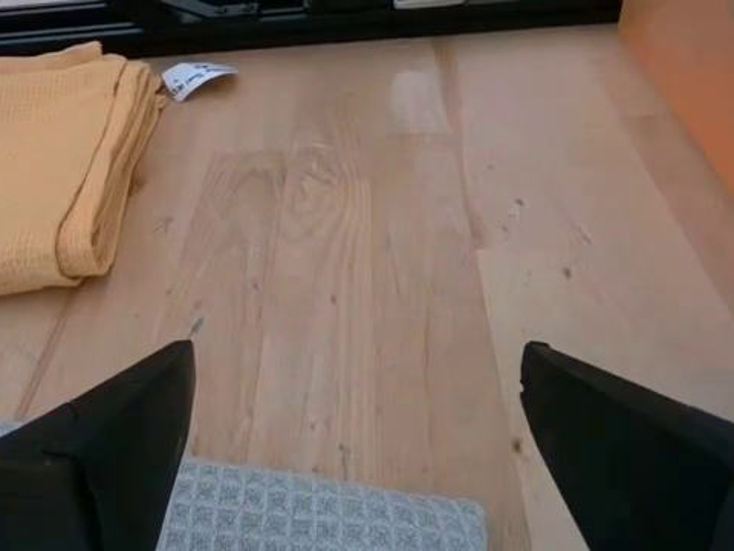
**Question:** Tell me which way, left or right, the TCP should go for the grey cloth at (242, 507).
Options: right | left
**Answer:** left

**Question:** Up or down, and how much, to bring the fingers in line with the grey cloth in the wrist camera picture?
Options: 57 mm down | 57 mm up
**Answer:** 57 mm down

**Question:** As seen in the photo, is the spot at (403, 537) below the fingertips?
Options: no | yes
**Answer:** yes

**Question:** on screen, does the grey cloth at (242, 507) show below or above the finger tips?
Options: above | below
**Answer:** below

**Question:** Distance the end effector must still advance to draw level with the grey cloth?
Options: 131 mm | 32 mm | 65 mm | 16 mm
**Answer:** 16 mm

